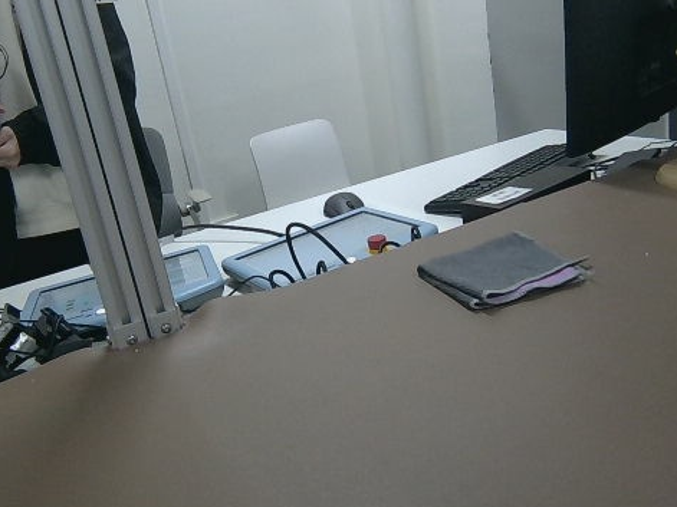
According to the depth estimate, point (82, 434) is 504 mm from the camera.
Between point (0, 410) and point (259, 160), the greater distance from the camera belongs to point (259, 160).
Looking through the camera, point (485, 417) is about 439 mm away.
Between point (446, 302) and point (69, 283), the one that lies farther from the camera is point (69, 283).
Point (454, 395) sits 469 mm from the camera.
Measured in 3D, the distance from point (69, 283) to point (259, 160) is 1200 mm.
